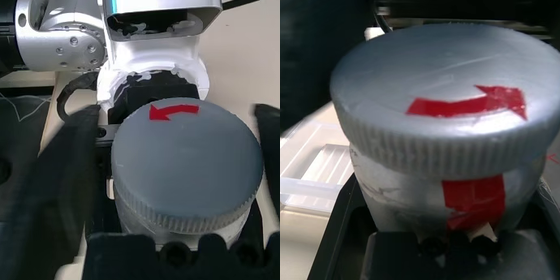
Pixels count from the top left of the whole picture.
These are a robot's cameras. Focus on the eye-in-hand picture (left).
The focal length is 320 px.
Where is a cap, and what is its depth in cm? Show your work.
Position in the image: (186, 161)
Edge pixels: (112, 166), (262, 166)
Apparent size = 262 − 112 = 150 px
True size ≈ 5.1 cm
Depth = focal length × true size ÷ apparent size = 320 × 5.1 ÷ 150 = 10.9 cm
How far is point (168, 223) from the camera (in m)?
0.10
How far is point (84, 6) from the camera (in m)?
0.22
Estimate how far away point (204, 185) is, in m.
0.10
